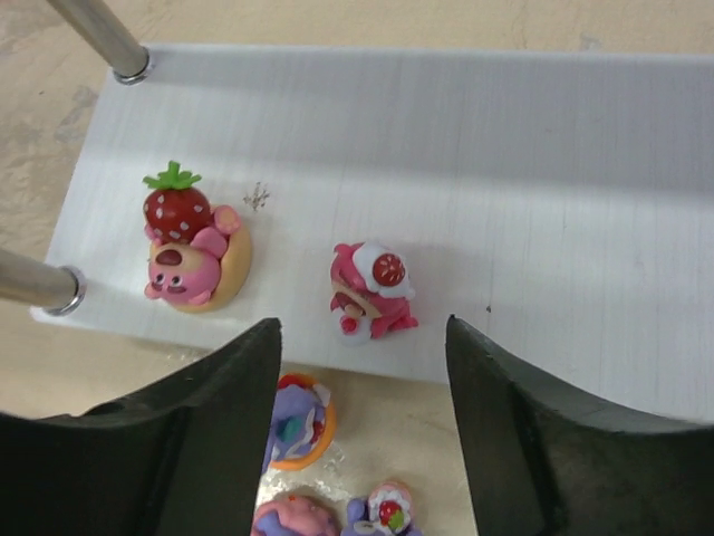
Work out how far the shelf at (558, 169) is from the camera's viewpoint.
23.7 cm
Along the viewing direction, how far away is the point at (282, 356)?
23.3 cm
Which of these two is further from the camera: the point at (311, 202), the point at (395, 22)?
The point at (395, 22)
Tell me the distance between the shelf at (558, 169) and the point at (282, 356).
18.0 cm
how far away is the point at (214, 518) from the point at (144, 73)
30.1 cm
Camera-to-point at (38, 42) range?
40.5 cm
